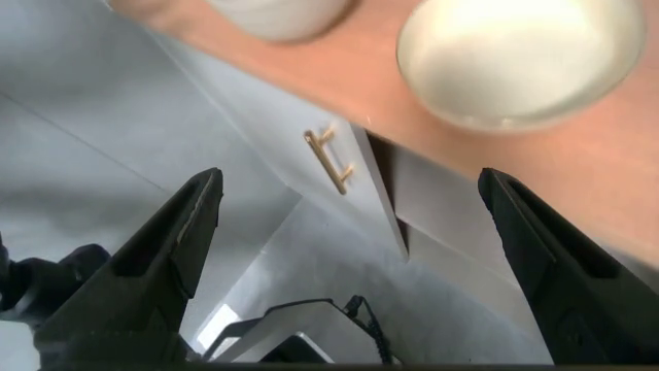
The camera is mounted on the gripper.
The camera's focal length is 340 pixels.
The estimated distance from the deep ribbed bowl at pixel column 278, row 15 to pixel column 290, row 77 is 5.0 cm.
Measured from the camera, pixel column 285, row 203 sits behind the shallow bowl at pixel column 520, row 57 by 80.8 cm.
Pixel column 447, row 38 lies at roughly 26.2 cm from the camera.
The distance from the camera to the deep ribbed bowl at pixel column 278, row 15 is 27.8 cm.
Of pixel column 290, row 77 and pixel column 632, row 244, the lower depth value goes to pixel column 632, row 244.
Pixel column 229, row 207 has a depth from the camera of 88.2 cm.
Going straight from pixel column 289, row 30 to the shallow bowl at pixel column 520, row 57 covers 18.5 cm.
